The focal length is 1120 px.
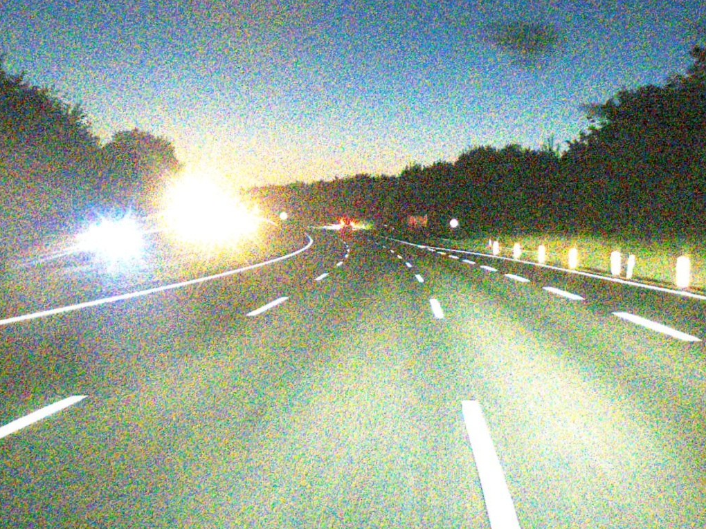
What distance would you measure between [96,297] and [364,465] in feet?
70.7

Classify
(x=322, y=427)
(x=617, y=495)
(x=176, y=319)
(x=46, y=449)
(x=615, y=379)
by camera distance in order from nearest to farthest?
(x=617, y=495) → (x=46, y=449) → (x=322, y=427) → (x=615, y=379) → (x=176, y=319)

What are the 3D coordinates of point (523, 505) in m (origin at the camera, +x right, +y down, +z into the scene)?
(0.98, 1.32, 6.41)

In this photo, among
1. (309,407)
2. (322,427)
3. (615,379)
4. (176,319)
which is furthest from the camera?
(176,319)

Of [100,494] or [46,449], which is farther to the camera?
[46,449]

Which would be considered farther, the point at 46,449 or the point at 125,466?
the point at 46,449

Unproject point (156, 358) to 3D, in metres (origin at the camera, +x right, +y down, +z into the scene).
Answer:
(-2.46, 1.13, 14.49)

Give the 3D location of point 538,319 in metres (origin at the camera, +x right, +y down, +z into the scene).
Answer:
(3.63, 1.03, 21.62)

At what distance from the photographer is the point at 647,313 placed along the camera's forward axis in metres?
23.4

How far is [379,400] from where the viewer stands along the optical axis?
10721 mm

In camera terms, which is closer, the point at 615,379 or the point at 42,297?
the point at 615,379

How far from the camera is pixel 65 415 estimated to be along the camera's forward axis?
32.4 feet

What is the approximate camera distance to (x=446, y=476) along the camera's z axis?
7418 millimetres

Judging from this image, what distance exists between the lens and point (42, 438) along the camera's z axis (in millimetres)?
8866

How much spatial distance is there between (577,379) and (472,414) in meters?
2.76

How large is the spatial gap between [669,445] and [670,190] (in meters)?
47.8

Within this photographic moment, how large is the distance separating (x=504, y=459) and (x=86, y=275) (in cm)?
2339

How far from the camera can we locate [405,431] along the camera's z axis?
29.8 ft

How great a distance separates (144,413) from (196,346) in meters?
6.09

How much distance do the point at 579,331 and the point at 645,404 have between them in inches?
321

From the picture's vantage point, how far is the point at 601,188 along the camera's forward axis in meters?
66.2

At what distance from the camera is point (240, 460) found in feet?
26.0

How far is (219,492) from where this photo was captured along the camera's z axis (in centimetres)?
696
